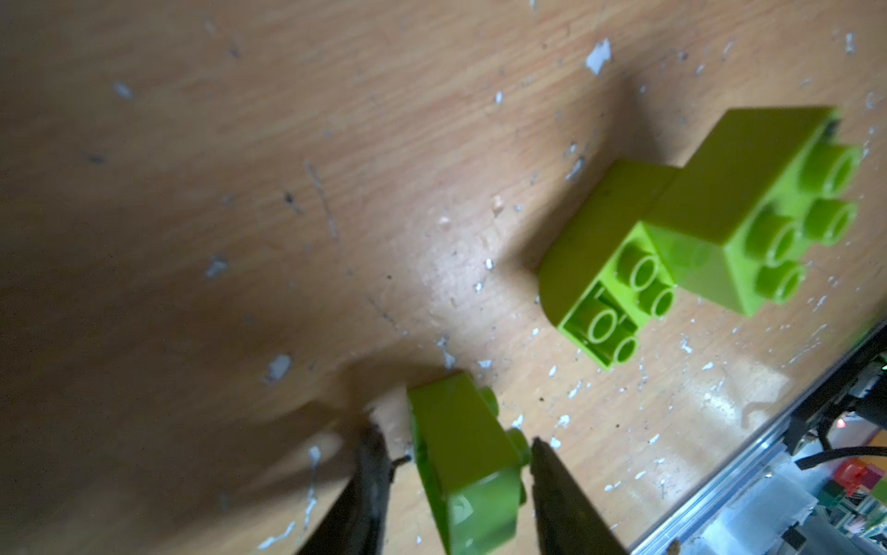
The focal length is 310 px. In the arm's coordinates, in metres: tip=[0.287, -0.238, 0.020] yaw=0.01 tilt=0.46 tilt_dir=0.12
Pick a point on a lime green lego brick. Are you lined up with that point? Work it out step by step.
Lime green lego brick: at (750, 205)
Spot straight below the gripper: (454, 457)
Gap right in the image ≈ 0.055 m
Gap up in the image ≈ 0.071 m
Image right, in the arm's axes = (cos(yaw), sin(yaw)) = (cos(0.01), sin(0.01)) = (1.000, 0.010)
Image up, in the arm's axes = (-sin(yaw), cos(yaw)) = (-0.010, 1.000)
Move = gap right × image right + gap up × image up = 0.055 × (1.000, 0.010) + 0.071 × (-0.010, 1.000) = (0.054, 0.072) m
New position = tip + move = (0.287, -0.238) + (0.054, 0.072) = (0.341, -0.166) m
Distance to move = √(0.054² + 0.072²) = 0.090 m
Lined up (within 0.02 m)? 0.090 ≥ 0.02, so no
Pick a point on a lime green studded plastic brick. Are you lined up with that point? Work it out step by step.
Lime green studded plastic brick: at (605, 282)
Spot straight below the gripper: (454, 457)
Gap right in the image ≈ 0.039 m
Gap up in the image ≈ 0.052 m
Image right, in the arm's axes = (cos(yaw), sin(yaw)) = (cos(0.01), sin(0.01)) = (1.000, 0.010)
Image up, in the arm's axes = (-sin(yaw), cos(yaw)) = (-0.010, 1.000)
Move = gap right × image right + gap up × image up = 0.039 × (1.000, 0.010) + 0.052 × (-0.010, 1.000) = (0.038, 0.052) m
New position = tip + move = (0.287, -0.238) + (0.038, 0.052) = (0.325, -0.186) m
Distance to move = √(0.038² + 0.052²) = 0.064 m
Lined up (within 0.02 m)? 0.064 ≥ 0.02, so no
